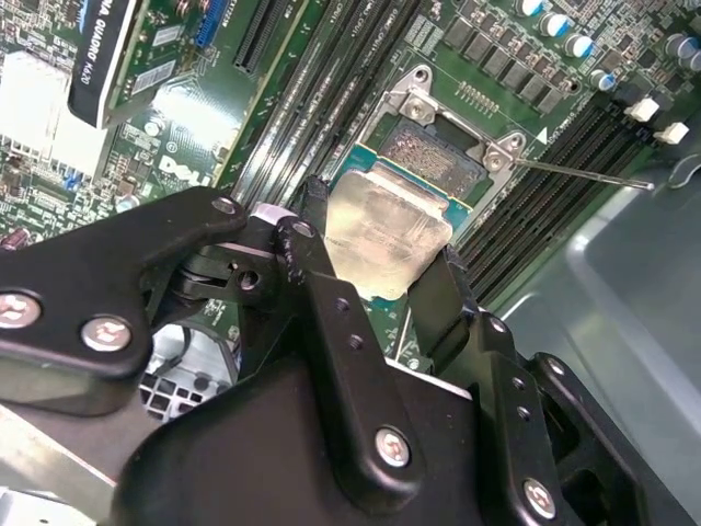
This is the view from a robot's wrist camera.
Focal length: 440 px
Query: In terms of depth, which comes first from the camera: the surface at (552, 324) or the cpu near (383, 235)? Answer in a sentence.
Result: For the surface at (552, 324) versus the cpu near (383, 235), closer to the camera is the cpu near (383, 235).
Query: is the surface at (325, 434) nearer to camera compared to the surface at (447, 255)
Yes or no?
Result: Yes
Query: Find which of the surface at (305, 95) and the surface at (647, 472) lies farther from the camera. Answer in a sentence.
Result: In terms of distance to the camera, between the surface at (305, 95) and the surface at (647, 472) the larger belongs to the surface at (305, 95).
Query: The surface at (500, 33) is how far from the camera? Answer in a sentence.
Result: The surface at (500, 33) has a depth from the camera of 17.9 cm.
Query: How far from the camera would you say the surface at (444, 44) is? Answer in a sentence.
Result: The z-distance from the camera to the surface at (444, 44) is 18.2 cm.
